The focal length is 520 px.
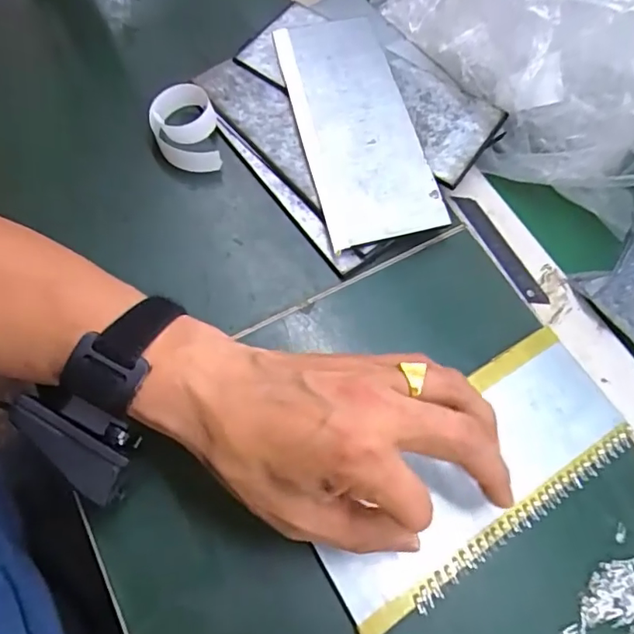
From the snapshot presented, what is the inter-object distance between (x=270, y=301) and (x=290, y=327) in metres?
0.023

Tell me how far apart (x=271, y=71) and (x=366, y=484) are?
1.064 ft

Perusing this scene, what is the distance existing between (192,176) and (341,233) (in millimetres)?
123

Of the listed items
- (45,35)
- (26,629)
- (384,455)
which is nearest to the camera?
(384,455)

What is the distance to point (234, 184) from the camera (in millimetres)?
378

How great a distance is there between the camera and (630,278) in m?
0.340

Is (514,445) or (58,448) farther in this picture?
(514,445)

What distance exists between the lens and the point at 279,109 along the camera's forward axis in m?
0.393

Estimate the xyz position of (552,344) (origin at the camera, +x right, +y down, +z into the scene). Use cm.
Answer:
(15.4, 1.8, 34.0)

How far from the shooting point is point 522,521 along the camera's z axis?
0.296 metres

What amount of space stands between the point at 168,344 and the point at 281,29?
0.959 feet

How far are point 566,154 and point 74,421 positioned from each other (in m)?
0.357

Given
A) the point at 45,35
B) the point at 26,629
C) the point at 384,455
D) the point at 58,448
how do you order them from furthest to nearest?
the point at 45,35 > the point at 26,629 > the point at 58,448 > the point at 384,455

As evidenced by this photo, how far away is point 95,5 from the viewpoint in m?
0.445

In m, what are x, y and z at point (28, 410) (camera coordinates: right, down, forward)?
(-0.146, 0.047, 0.273)

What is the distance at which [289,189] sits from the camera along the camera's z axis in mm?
371

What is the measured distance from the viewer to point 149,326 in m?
0.267

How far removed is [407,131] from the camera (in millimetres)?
377

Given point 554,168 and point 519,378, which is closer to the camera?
point 519,378

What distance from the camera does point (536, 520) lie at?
11.69 inches

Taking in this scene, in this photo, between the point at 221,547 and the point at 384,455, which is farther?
the point at 221,547

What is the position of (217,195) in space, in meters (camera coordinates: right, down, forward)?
(-0.071, -0.088, 0.374)

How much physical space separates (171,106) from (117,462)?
0.260m
